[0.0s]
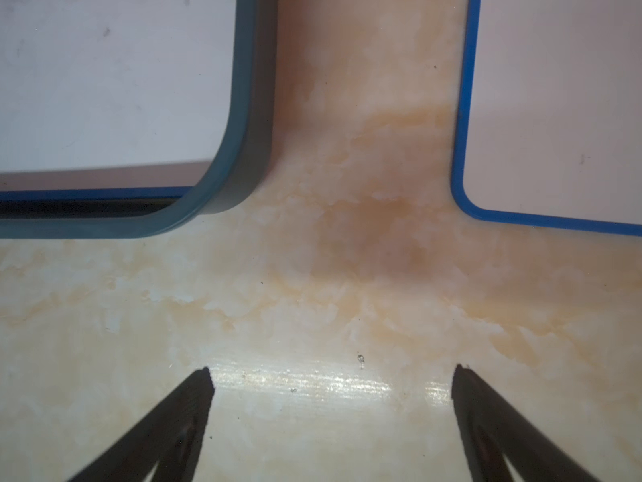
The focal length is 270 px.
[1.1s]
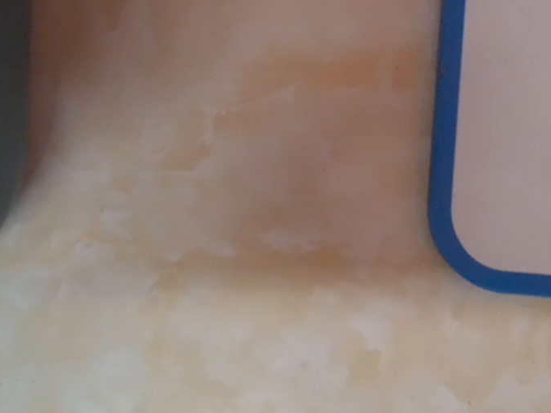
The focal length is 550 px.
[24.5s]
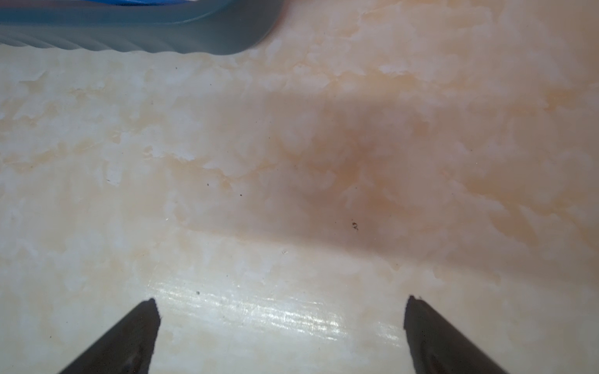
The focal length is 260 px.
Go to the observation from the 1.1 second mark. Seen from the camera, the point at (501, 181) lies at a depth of 150 mm.
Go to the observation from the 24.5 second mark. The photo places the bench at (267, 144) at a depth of 174 mm.
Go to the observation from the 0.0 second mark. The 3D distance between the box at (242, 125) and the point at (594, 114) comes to 190 mm.
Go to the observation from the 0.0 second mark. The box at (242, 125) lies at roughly 104 mm from the camera.
